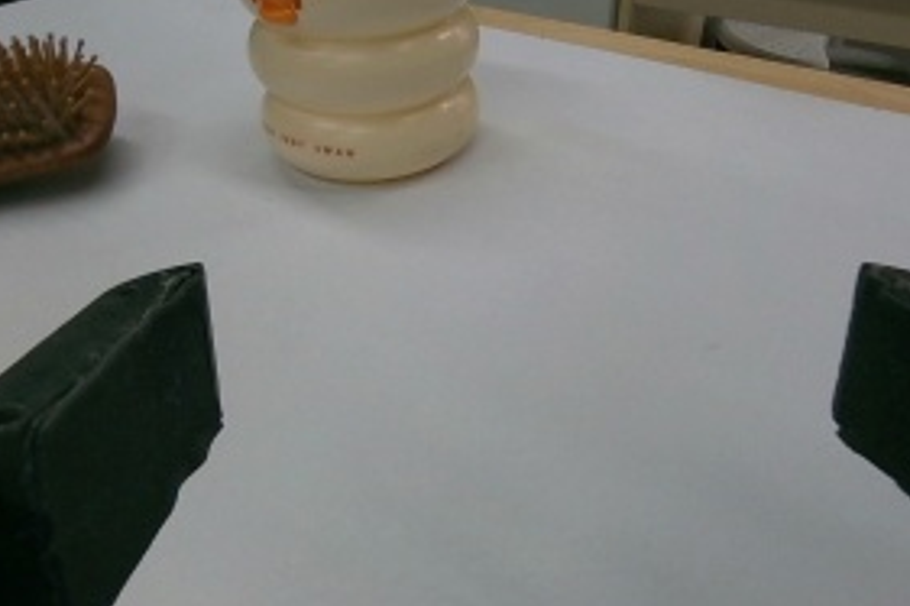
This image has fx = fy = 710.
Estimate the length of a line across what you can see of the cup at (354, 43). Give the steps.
Real size ≈ 9.7 cm
Edge pixels: (247, 43), (477, 43)
Size in pixels = 477 - 247 = 230 px
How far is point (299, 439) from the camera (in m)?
0.199
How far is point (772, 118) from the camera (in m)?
0.360
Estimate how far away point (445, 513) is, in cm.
17.9
